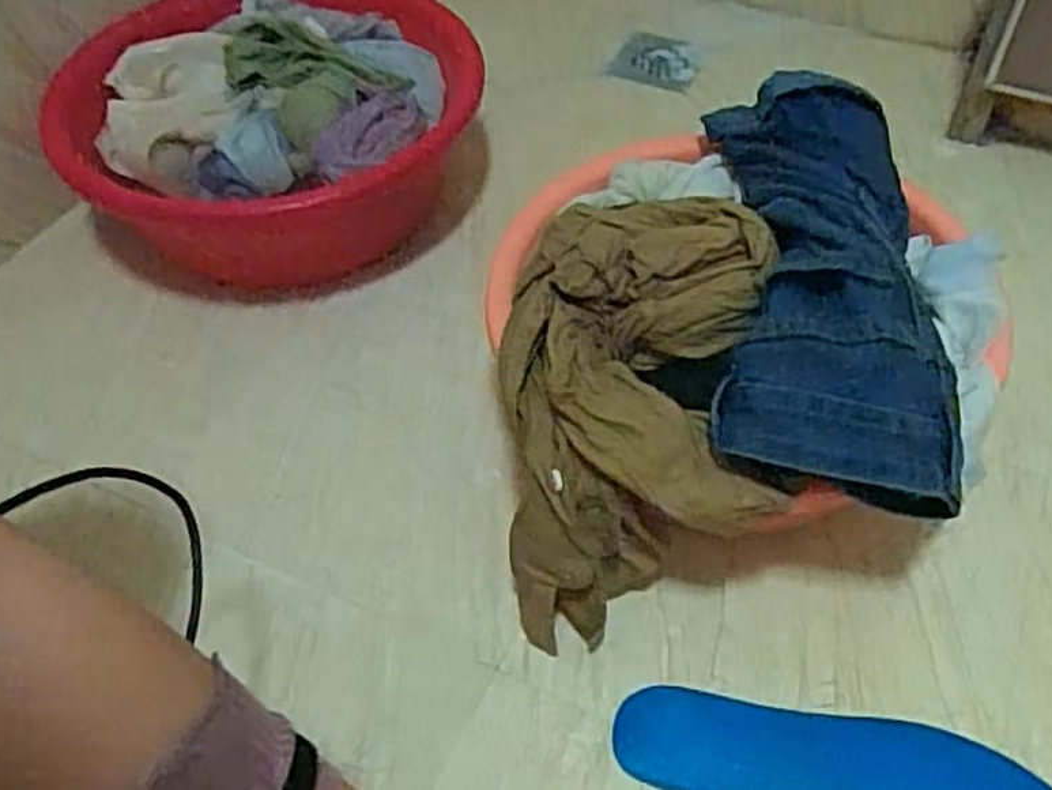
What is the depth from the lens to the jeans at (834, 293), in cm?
58.3
